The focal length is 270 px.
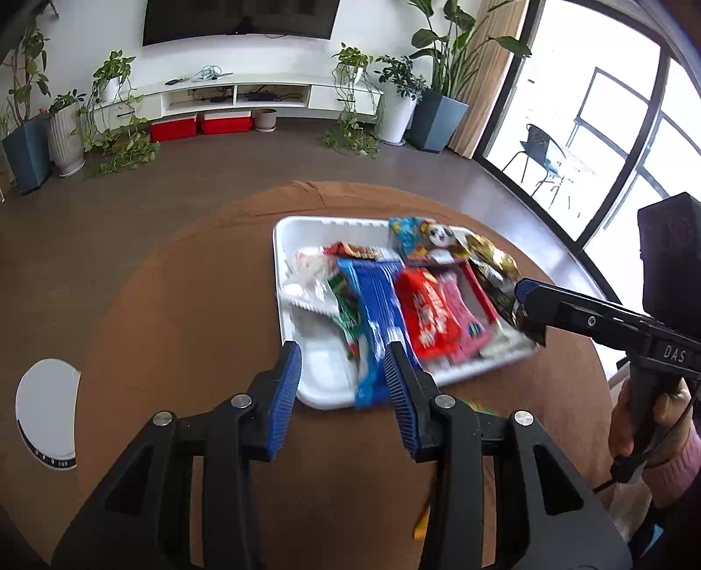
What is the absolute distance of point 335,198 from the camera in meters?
0.42

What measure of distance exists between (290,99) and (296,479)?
2108mm

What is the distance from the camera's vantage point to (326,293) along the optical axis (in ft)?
0.84

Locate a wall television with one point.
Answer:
[241,19]

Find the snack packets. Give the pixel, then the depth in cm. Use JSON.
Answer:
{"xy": [394, 302], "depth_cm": 23.2}

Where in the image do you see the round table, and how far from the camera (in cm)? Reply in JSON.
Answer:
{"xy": [175, 307], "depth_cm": 23.6}

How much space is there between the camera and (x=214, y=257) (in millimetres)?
290

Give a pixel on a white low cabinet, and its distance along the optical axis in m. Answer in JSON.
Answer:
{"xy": [236, 96], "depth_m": 1.461}

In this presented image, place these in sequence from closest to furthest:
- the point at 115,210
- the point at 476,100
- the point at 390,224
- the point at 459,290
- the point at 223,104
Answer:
the point at 459,290
the point at 390,224
the point at 115,210
the point at 223,104
the point at 476,100

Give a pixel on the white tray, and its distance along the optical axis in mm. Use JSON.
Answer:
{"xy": [319, 373], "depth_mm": 225}

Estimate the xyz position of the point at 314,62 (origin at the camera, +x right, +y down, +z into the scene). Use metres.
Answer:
(-0.209, -1.614, 1.489)

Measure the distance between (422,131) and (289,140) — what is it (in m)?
1.07

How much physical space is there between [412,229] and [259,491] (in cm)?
32.4

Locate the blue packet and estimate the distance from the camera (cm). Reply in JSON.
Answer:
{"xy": [373, 316], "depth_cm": 22.1}

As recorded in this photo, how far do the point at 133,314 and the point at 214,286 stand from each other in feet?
0.32

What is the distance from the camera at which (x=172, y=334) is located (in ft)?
0.71

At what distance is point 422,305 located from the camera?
0.24m

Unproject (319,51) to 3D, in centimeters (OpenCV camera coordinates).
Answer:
(-17.0, -168.0, 143.1)

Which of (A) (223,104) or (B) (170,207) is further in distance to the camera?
(A) (223,104)

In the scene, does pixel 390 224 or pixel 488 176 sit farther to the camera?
pixel 488 176

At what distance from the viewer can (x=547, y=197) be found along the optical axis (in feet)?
6.06

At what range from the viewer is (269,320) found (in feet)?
0.84

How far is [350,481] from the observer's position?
0.17 meters
